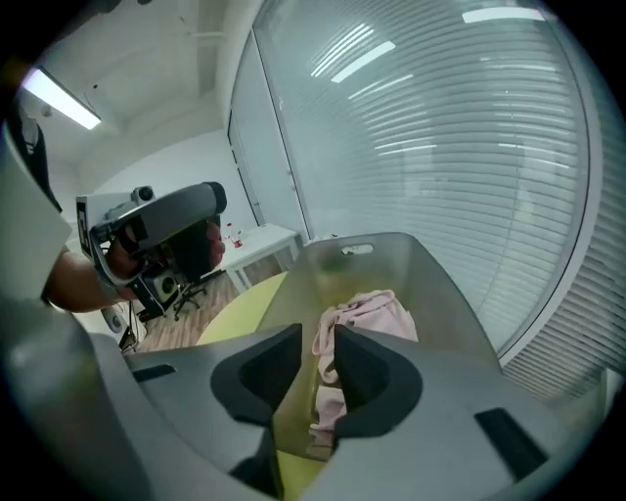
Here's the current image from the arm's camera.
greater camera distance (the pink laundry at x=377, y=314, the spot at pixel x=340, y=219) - The spot at pixel x=340, y=219.
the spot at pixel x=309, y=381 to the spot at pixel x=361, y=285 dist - 271 millimetres.
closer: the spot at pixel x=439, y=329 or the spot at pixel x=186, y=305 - The spot at pixel x=439, y=329.
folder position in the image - Not in the image.
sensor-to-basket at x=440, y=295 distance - 200 millimetres.
